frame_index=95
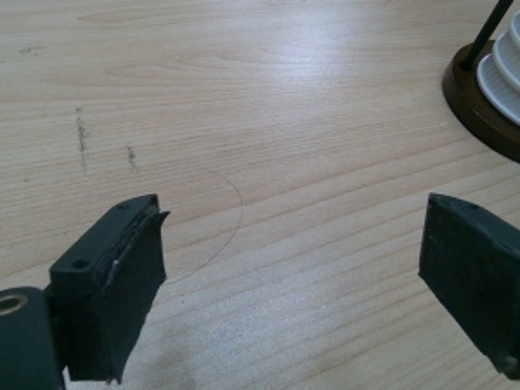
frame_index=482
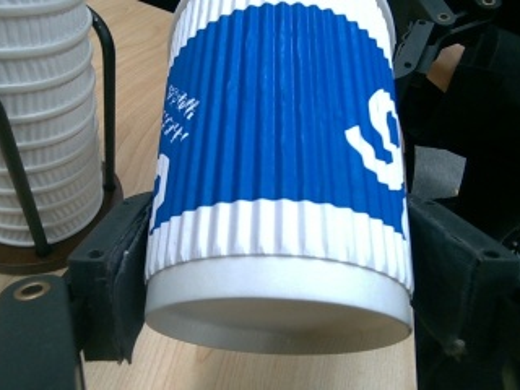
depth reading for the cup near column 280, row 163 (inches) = 2.5
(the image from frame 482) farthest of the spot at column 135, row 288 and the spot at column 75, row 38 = spot at column 75, row 38
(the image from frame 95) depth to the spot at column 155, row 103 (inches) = 7.8
